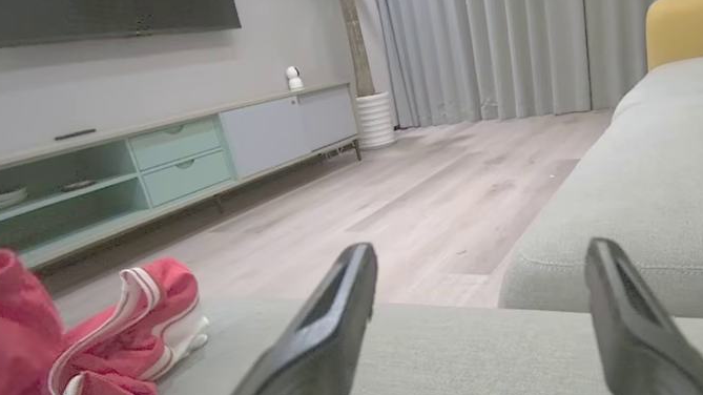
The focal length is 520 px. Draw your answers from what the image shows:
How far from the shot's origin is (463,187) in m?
2.290

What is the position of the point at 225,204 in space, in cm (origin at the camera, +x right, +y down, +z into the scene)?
(-64.9, 4.0, 298.2)

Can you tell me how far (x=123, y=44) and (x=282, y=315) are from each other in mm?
2474

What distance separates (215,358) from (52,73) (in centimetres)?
232.8

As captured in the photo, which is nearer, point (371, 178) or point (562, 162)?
point (562, 162)

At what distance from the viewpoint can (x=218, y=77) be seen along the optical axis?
3108 mm

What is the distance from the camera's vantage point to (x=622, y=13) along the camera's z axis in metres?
3.249

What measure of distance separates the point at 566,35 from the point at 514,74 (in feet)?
1.577

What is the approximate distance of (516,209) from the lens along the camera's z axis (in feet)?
6.033

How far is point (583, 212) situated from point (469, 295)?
665 mm

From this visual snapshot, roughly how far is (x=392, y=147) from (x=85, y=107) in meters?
1.812

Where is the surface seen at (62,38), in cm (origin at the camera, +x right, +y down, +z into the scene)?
(-114.1, -64.0, 239.9)

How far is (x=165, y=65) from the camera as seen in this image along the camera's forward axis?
286.8 centimetres

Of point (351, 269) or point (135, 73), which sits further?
point (135, 73)

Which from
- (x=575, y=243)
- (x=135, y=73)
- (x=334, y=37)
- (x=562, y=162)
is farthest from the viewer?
(x=334, y=37)

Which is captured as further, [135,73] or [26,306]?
[135,73]

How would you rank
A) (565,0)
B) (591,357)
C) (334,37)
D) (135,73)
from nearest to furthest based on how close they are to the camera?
(591,357)
(135,73)
(565,0)
(334,37)

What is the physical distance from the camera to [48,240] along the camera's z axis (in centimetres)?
215.9

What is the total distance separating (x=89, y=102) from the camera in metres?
2.577

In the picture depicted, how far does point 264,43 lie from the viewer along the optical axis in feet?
11.040

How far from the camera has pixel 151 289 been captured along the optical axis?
18.90 inches

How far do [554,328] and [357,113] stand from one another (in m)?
3.132

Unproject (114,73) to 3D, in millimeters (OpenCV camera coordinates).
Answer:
(-1051, -562, 2658)
